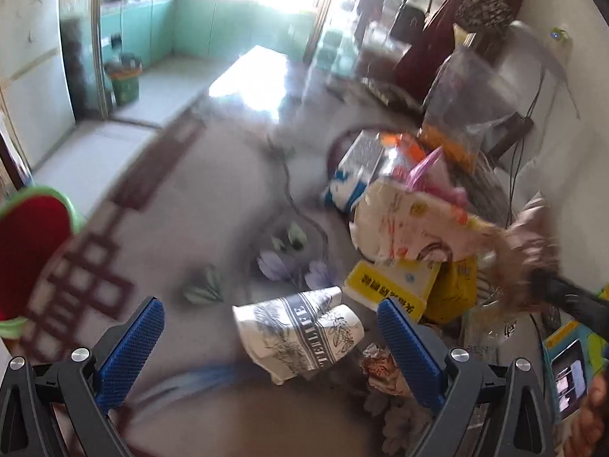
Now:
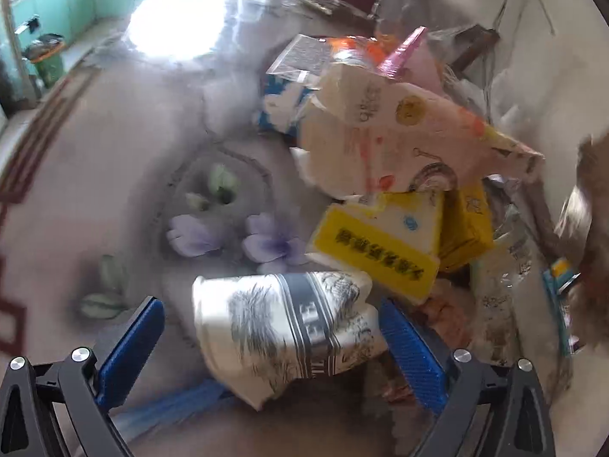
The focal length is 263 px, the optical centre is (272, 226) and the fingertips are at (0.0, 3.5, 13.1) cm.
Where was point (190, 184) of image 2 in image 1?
[275, 231]
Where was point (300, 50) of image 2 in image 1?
[360, 148]
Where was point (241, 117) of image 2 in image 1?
[313, 192]
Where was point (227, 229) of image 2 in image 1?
[296, 266]
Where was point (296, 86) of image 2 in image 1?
[354, 179]
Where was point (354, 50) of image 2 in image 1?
[399, 148]
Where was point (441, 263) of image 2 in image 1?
[428, 306]
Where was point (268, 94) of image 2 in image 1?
[334, 179]
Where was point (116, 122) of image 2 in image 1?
[221, 172]
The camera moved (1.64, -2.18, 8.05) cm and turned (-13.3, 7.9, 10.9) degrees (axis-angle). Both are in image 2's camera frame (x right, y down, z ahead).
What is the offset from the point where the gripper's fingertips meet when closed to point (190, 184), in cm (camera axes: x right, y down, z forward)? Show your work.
Match in image 1: (275, 231)
Lens distortion: too large to triangulate
Estimated depth ~ 16.0 cm
Right of the camera ~ -5.2 cm
Down from the camera ~ -2.7 cm
Offset = (right, down, depth) - fingertips = (-5.2, -2.7, 16.0) - (0.0, 3.5, 13.1) = (-5.2, -6.2, 2.9) cm
Would closing now pinch that exact spot? no
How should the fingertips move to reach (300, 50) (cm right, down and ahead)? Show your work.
Match in image 1: (360, 148)
Lens distortion: too large to triangulate
Estimated depth ~ 17.6 cm
Right of the camera ~ 2.3 cm
Down from the camera ~ -14.1 cm
Offset = (right, down, depth) - fingertips = (2.3, -14.1, 17.6) - (0.0, 3.5, 13.1) = (2.3, -17.6, 4.5) cm
Would closing now pinch that exact spot? no
